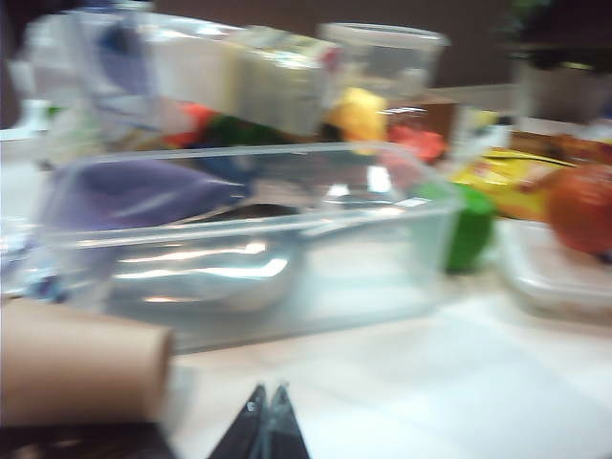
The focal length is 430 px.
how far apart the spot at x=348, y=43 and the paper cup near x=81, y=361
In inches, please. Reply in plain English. Somewhere around 18.9 inches.
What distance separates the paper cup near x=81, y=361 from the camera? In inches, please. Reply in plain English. Somewhere near 9.0 inches.
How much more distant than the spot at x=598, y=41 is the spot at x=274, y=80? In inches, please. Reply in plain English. 3.6 inches more distance.
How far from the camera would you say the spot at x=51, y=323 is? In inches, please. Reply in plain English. Depth: 9.3 inches.
